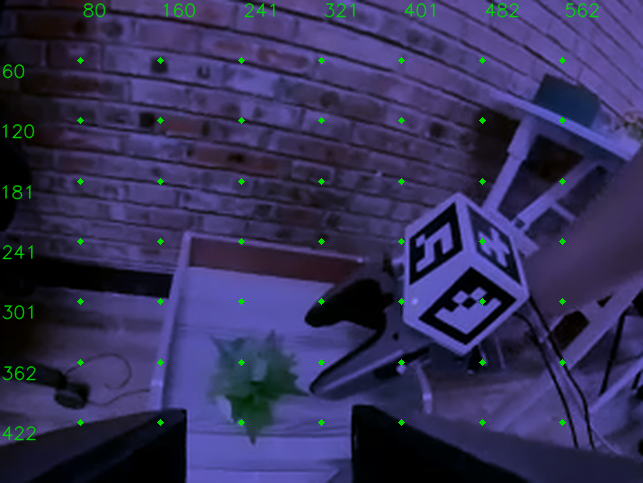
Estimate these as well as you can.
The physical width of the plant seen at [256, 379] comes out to 89 mm.
